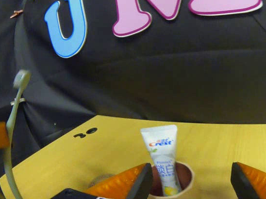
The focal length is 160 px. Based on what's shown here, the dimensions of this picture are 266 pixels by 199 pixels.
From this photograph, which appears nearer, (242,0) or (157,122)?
(242,0)

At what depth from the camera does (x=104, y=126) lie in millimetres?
676

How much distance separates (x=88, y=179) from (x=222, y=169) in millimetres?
318

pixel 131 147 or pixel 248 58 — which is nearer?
pixel 248 58

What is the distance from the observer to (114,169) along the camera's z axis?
14.20 inches

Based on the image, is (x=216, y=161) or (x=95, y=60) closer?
(x=216, y=161)

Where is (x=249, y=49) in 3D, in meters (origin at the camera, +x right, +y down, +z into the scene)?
(0.226, -0.121, 0.235)

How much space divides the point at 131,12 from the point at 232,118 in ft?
1.385

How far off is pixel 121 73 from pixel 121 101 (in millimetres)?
144

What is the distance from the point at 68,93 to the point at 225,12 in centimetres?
81.0

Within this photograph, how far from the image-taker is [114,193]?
3.74 inches

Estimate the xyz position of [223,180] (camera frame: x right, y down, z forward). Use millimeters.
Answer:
(147, 171, 210)

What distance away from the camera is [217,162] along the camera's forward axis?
0.861 ft

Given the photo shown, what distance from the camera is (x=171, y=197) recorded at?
15.3 cm

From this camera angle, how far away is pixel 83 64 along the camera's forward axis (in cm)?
57.5

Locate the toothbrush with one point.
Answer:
(9, 163)

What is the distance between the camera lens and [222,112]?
1.223 ft

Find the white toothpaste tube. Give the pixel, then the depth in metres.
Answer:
(164, 157), 0.179 metres

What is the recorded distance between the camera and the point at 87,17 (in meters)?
0.429
